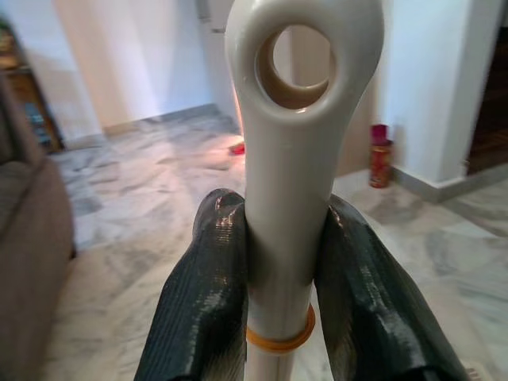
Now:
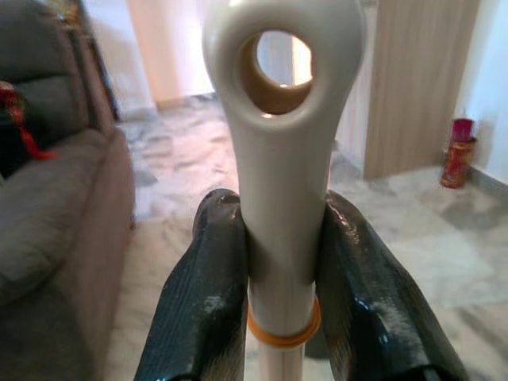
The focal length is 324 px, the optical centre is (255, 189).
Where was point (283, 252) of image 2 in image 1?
moved
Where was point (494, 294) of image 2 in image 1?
hidden
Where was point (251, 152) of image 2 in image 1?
moved
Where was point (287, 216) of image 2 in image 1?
moved
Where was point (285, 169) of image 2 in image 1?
moved
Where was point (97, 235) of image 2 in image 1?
[18, 265]
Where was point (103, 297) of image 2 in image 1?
[28, 327]
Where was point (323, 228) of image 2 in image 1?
on the gripper
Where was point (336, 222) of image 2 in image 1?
on the gripper
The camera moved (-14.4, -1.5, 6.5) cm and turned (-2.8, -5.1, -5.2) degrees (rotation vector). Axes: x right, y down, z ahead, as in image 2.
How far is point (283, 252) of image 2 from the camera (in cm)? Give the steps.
Match in image 1: it moved, so can't triangulate
Depth ≈ 7.9 cm
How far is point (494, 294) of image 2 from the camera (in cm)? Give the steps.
Match in image 1: hidden, so can't triangulate
Depth ≈ 98.6 cm
